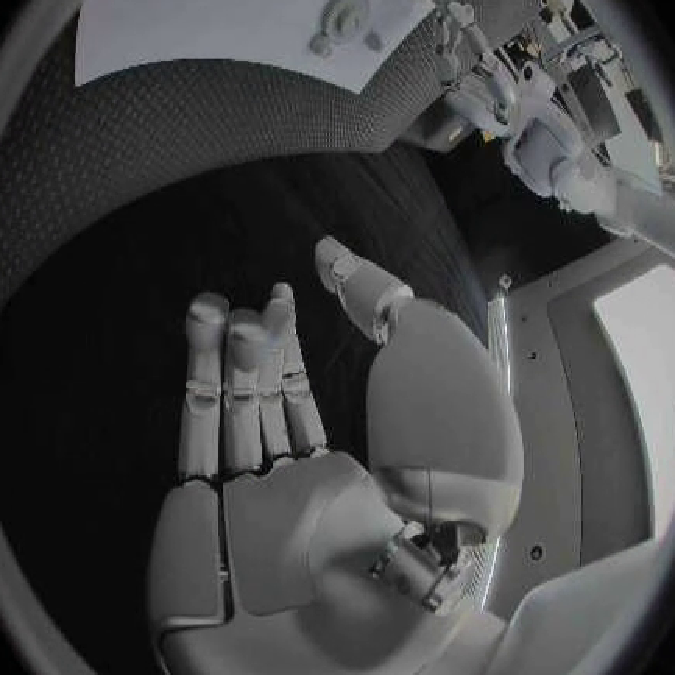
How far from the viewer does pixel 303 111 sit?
246 mm

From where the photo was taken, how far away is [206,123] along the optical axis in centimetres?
14.9

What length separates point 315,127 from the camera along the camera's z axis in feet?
0.997

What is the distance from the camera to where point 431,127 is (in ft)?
3.382

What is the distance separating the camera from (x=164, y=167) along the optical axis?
14.9 centimetres

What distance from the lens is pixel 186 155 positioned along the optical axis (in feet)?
0.530

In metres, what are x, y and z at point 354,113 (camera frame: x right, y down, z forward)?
(0.039, -0.363, 0.331)

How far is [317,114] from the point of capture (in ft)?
0.899

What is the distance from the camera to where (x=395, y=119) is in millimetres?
458
